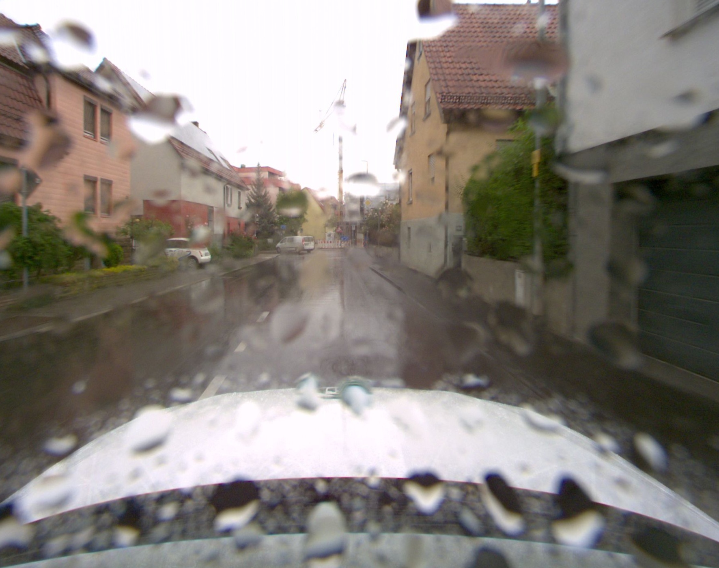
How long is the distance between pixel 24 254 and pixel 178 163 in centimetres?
1541

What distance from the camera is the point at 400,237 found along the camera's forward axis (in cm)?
1963

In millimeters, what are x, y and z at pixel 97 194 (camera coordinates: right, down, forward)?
(-9858, -3273, 13754)

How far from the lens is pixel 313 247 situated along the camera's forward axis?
43.5 m

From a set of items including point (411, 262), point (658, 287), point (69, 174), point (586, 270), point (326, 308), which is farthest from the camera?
point (411, 262)

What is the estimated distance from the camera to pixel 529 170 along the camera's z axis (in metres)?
6.52

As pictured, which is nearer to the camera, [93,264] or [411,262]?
[93,264]

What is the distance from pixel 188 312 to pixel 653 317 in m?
23.1

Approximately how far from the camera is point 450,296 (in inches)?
383

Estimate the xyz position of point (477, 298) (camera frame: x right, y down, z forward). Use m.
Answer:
(2.63, 0.29, 9.28)

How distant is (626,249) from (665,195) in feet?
2.48

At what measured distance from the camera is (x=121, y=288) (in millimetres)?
11766

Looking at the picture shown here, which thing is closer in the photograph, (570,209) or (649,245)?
(649,245)

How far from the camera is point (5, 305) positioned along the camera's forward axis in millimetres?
7667

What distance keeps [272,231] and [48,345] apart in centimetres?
4644

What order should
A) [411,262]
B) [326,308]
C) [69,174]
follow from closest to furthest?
[326,308], [69,174], [411,262]

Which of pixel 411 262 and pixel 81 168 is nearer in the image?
pixel 81 168

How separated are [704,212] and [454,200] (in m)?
7.63

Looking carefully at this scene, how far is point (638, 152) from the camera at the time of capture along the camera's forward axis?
4.54 m

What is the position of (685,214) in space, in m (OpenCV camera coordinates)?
(3.49, -0.77, 4.48)

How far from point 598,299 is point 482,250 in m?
3.89

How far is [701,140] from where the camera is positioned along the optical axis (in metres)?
3.78

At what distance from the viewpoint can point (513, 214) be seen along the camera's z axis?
23.2ft
